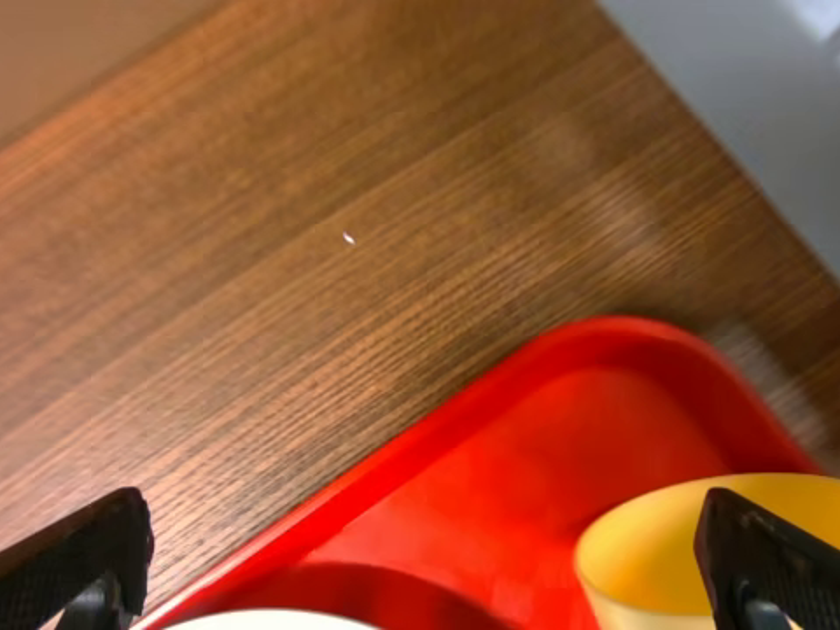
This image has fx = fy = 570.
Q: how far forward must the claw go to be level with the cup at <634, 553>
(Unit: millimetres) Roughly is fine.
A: 44 mm.
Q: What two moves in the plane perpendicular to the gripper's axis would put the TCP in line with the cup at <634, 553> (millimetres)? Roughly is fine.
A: Right: 60 mm, down: 59 mm.
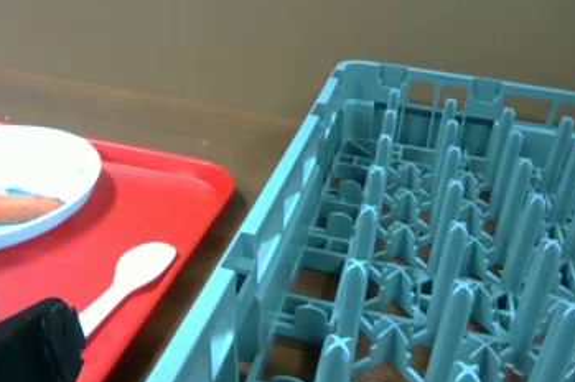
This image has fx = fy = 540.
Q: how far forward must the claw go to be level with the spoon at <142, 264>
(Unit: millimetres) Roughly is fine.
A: 231 mm.
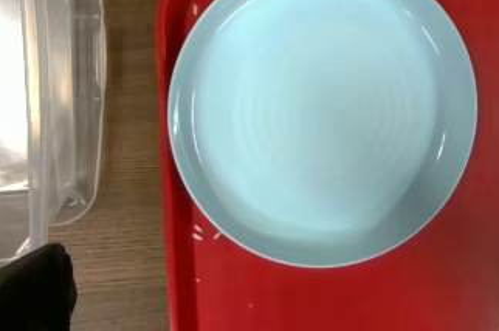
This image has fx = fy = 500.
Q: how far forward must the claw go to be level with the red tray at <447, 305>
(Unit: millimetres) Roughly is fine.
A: 174 mm.
